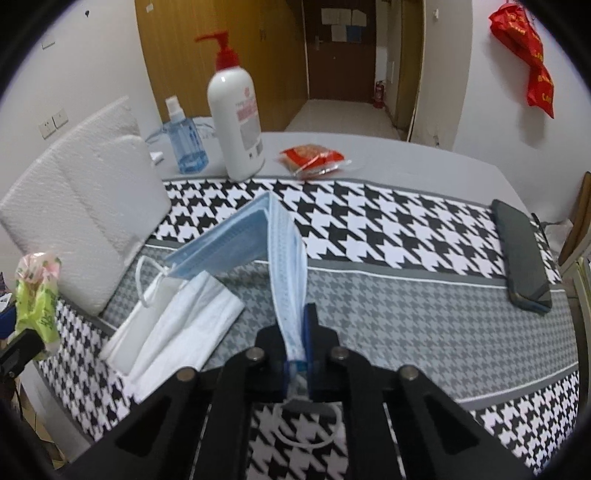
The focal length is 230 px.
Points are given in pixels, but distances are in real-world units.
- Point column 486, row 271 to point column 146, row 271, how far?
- About 354 millimeters.
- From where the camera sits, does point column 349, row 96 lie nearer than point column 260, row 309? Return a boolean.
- False
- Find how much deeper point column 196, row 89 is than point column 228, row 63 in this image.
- About 856 millimeters.
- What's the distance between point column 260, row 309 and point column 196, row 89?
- About 1473 millimeters.
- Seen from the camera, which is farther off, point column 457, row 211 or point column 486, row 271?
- Point column 457, row 211.
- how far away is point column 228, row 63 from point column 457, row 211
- About 318 millimeters.
